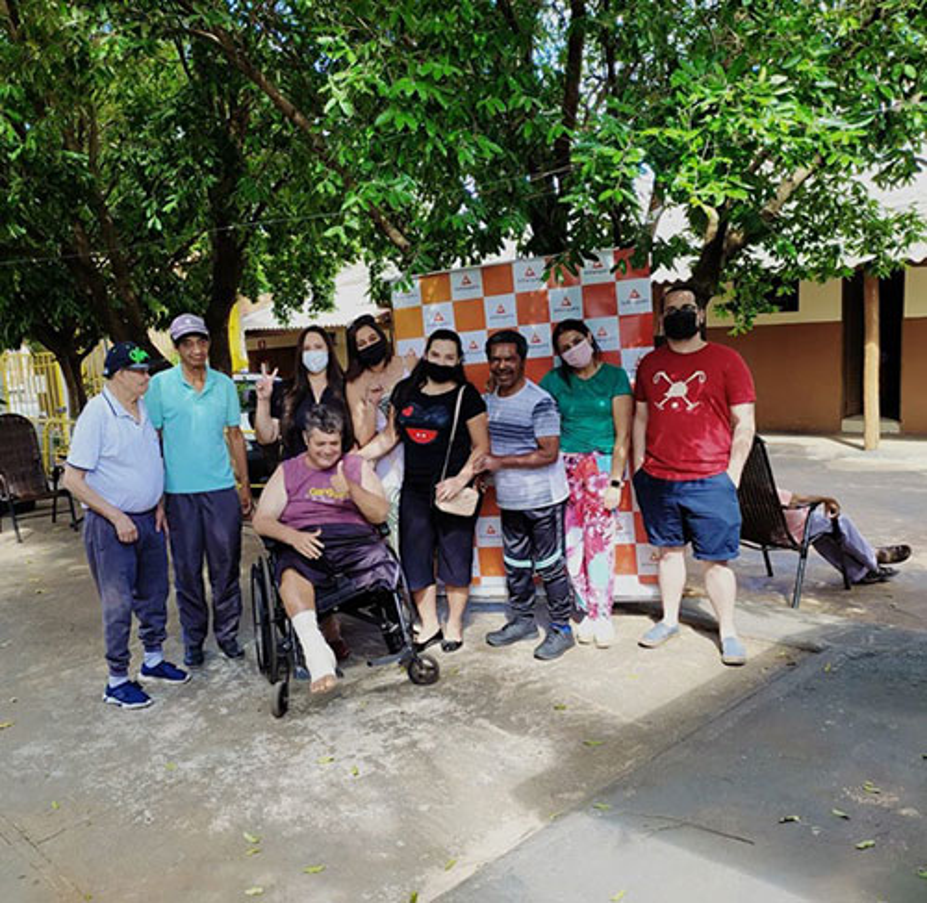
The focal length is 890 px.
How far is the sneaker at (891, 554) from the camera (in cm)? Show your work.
Edges: (876, 556), (911, 552)
True size across the view ≈ 22.1 cm
Size in pixels = √((911 - 876)² + (556 - 552)²) = 35 px
Depth = focal length · true size / size in pixels = 890 · 22.1 / 35 = 562.0 cm
